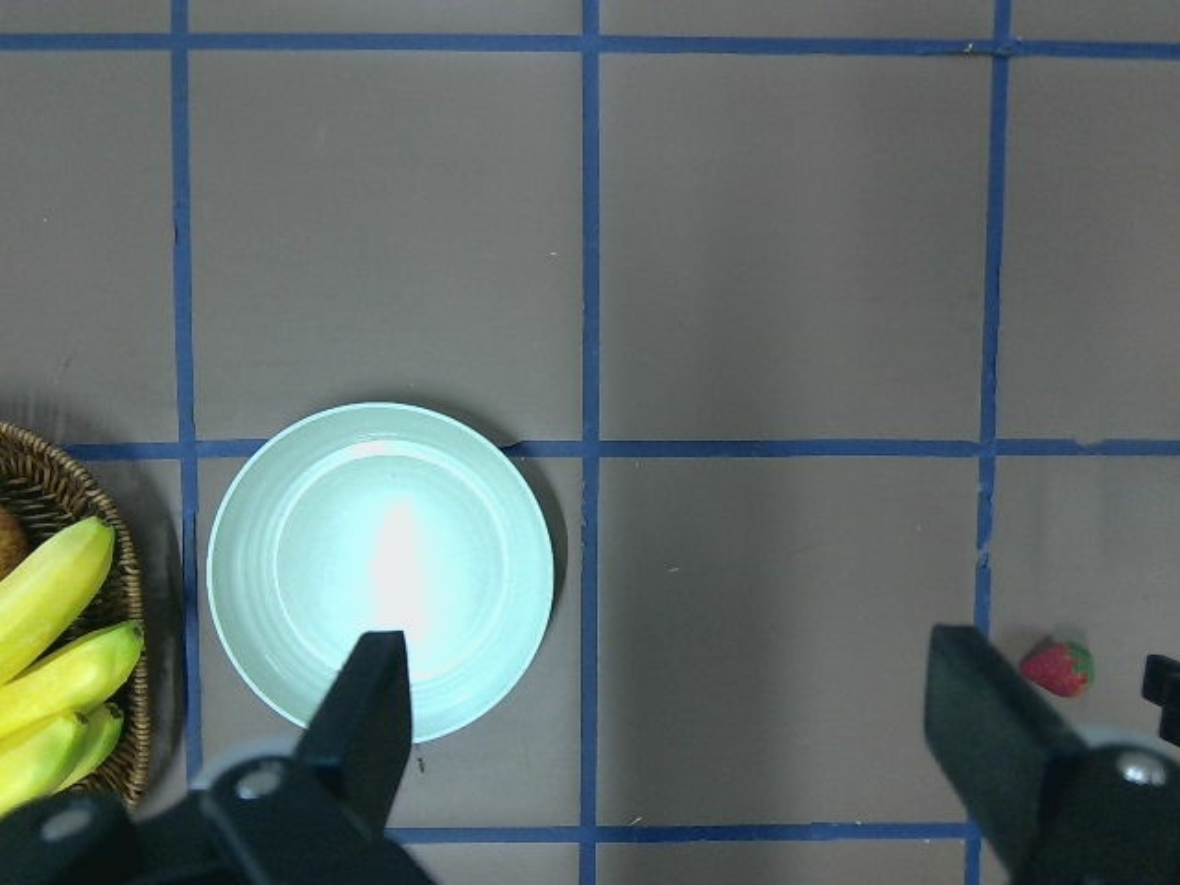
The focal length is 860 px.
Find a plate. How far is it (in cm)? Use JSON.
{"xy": [378, 517], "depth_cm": 50.9}
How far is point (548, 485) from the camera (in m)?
0.52
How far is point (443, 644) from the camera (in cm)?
51.4
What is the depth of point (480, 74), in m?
0.50
